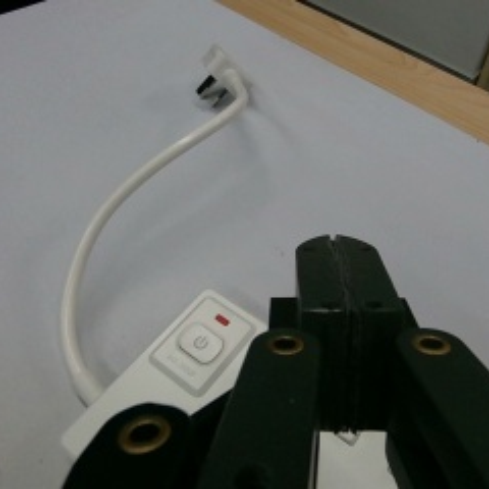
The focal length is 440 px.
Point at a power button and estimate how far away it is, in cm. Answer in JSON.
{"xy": [200, 343], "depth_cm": 18.6}
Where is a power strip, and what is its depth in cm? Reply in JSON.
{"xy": [182, 371], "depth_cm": 17.8}
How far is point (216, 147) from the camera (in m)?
0.30
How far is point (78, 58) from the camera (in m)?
0.37
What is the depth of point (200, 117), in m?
0.32
